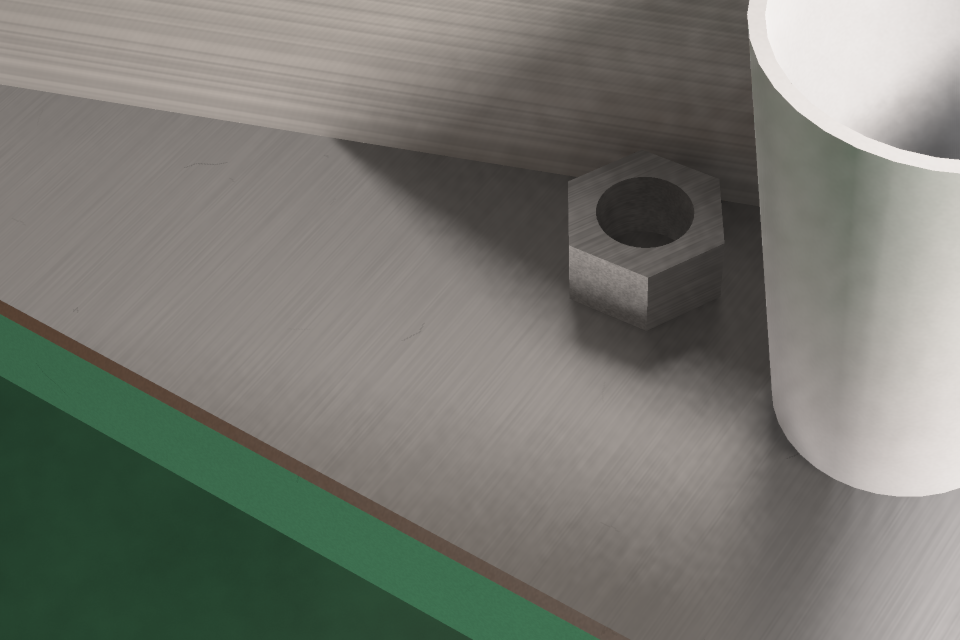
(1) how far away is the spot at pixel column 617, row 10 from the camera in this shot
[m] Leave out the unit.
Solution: 0.425
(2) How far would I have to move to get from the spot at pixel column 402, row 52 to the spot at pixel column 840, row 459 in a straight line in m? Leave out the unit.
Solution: 0.131
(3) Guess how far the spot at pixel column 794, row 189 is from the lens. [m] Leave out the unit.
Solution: 0.349
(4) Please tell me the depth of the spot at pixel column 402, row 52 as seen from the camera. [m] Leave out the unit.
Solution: 0.450
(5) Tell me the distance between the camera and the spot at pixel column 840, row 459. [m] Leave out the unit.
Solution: 0.401
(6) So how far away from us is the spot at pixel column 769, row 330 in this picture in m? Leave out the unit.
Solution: 0.400
